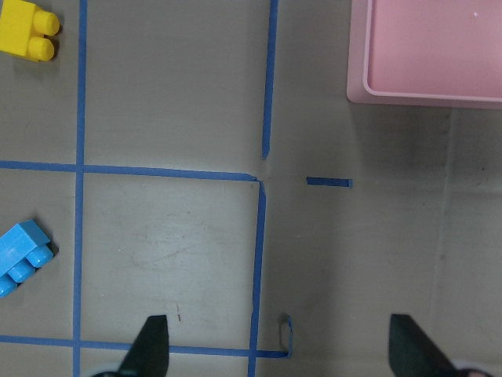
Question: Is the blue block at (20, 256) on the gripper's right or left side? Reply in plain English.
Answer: With respect to the fingers, the blue block at (20, 256) is located on the left.

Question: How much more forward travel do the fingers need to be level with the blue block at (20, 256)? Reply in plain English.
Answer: The fingertips would draw level with the blue block at (20, 256) after a forward move of 28.4 cm.

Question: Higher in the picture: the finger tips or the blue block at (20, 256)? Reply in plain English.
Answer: The blue block at (20, 256) is higher in the picture.

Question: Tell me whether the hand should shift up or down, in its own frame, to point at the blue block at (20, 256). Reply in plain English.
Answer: For pointing at the blue block at (20, 256), the required vertical shift in the gripper frame is down.

